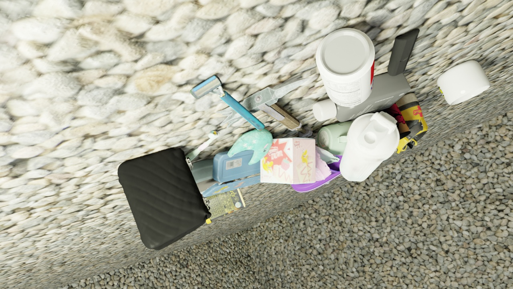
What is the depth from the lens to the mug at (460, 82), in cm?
84.0
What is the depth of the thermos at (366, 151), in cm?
76.8
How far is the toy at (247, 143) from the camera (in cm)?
72.8
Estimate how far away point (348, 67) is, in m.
0.468
